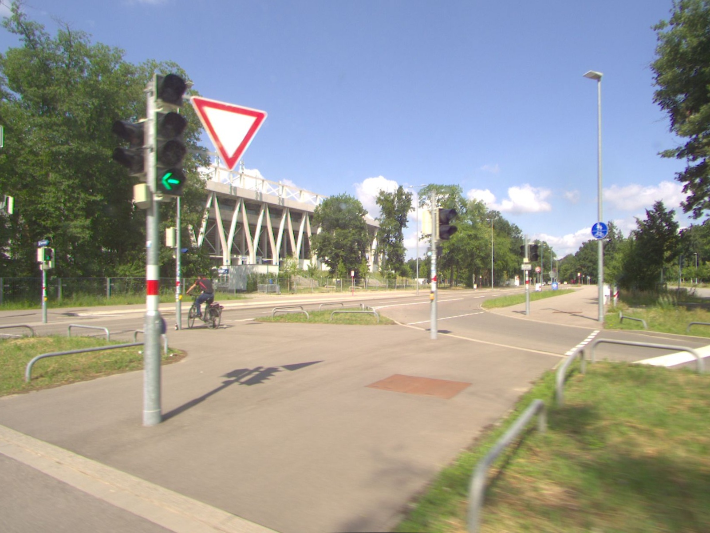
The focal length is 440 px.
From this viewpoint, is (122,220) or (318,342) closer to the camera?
(318,342)

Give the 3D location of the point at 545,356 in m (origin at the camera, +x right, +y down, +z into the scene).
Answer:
(3.57, 1.62, 7.94)

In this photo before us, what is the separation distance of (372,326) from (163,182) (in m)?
10.3

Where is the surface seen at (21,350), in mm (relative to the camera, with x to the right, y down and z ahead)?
(-6580, 1602, 8997)

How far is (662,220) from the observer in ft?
91.8

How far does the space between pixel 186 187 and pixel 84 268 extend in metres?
38.9

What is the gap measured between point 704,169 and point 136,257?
4246 centimetres

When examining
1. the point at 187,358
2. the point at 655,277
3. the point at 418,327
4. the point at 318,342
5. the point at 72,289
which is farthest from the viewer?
the point at 72,289

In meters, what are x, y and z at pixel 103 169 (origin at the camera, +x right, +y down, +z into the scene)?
(-21.68, -7.99, 39.24)

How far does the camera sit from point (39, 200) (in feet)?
143

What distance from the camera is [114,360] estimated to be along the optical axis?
7.74m

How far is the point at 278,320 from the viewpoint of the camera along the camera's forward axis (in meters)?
17.1

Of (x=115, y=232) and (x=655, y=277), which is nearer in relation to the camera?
(x=655, y=277)

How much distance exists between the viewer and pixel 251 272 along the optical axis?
210 feet

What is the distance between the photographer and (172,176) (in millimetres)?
4544

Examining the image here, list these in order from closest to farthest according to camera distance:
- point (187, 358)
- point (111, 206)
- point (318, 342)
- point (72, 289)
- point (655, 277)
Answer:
point (187, 358)
point (318, 342)
point (655, 277)
point (72, 289)
point (111, 206)

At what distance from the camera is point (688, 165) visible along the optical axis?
20.9 m

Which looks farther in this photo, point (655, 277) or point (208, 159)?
point (655, 277)

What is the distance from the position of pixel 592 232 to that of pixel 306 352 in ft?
39.3

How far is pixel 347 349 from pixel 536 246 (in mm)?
13074

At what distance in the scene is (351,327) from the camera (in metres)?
13.9

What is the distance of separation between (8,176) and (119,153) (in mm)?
39562

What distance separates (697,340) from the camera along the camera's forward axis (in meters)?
10.2
